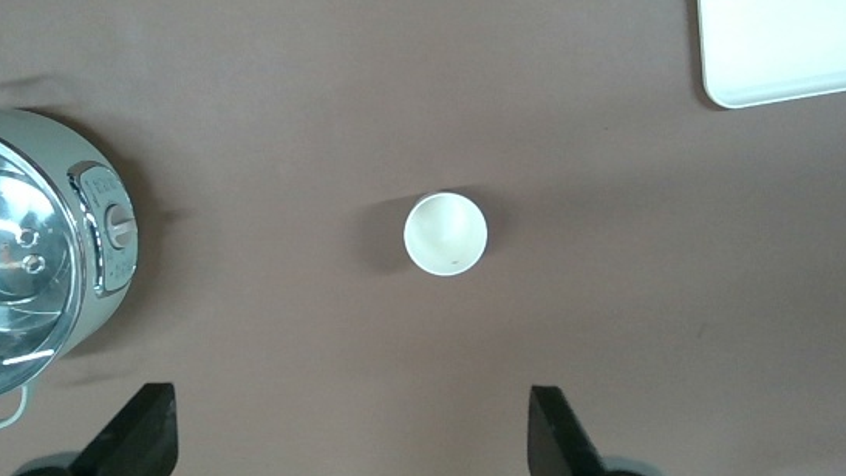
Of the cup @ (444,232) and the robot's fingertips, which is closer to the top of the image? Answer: The cup @ (444,232).
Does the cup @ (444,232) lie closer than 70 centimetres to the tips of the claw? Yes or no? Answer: Yes.
